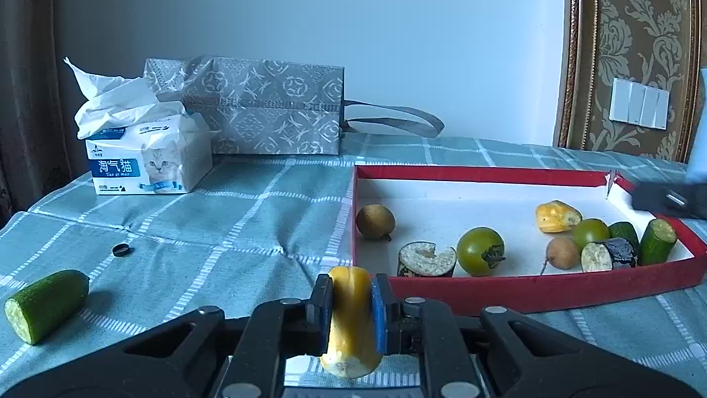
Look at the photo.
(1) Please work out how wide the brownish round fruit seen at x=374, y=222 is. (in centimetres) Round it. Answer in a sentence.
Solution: A grasp on the brownish round fruit seen at x=374, y=222 requires a jaw opening of about 3 centimetres.
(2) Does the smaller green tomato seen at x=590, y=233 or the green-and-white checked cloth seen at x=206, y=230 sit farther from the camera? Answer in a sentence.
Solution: Between the green-and-white checked cloth seen at x=206, y=230 and the smaller green tomato seen at x=590, y=233, the one that lies farther from the camera is the green-and-white checked cloth.
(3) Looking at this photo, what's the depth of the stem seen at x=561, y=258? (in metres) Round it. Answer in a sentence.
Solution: The stem seen at x=561, y=258 sits 0.25 metres from the camera.
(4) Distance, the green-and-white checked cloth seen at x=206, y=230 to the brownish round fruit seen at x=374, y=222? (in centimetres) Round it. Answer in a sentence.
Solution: As the crow flies, the green-and-white checked cloth seen at x=206, y=230 to the brownish round fruit seen at x=374, y=222 is 15 centimetres.
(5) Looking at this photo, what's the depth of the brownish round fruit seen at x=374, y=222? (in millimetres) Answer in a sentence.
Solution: Seen from the camera, the brownish round fruit seen at x=374, y=222 lies at a depth of 288 millimetres.
